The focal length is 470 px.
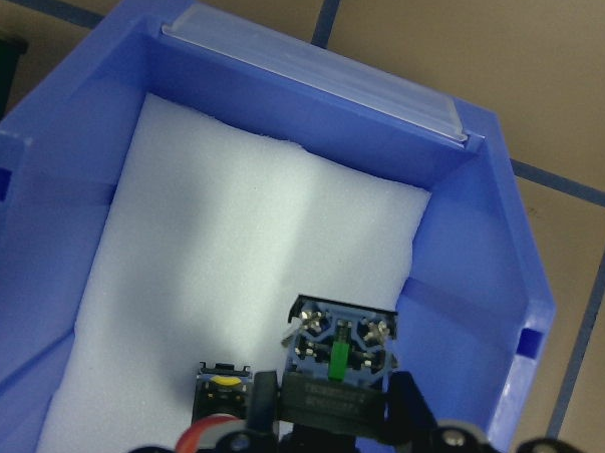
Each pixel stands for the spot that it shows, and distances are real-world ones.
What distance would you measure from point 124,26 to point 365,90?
0.12 m

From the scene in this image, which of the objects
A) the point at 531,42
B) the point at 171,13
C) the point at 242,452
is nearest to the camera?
the point at 242,452

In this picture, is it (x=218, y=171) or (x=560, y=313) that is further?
(x=560, y=313)

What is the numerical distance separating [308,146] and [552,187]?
0.18 metres

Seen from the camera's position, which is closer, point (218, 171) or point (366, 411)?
point (366, 411)

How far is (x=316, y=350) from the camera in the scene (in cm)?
15.9

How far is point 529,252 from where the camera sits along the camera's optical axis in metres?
0.19

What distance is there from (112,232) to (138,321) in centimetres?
5.1

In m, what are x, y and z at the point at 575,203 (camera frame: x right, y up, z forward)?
(0.190, 0.016, 0.326)

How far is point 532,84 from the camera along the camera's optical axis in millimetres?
317

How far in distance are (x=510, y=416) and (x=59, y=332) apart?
20.9 cm

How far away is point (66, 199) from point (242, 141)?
0.333 feet

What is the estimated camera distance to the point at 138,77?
0.753ft

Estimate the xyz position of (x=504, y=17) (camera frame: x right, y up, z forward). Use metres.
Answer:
(0.134, 0.139, 0.311)

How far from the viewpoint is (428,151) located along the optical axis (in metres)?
0.25

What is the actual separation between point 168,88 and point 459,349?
0.636 feet

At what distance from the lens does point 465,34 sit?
1.011ft

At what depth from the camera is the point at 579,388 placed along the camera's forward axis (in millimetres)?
334

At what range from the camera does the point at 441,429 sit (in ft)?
0.38

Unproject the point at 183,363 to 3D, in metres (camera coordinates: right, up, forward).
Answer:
(-0.067, -0.077, 0.262)

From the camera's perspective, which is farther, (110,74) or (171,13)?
(171,13)

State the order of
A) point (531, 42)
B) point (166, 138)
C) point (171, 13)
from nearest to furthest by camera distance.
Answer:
point (171, 13), point (166, 138), point (531, 42)

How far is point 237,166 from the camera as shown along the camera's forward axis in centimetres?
26.1
